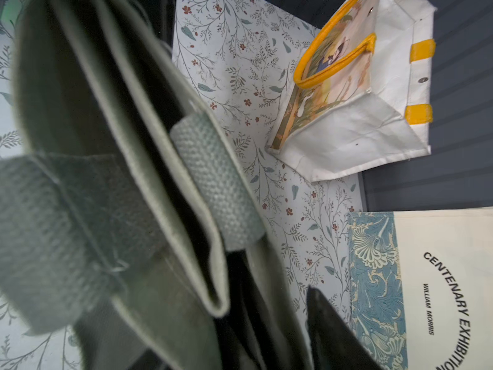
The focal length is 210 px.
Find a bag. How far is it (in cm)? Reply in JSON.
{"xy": [356, 117], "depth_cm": 29.3}
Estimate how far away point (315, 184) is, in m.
0.49
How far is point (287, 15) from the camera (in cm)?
56.1
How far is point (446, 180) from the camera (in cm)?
43.6
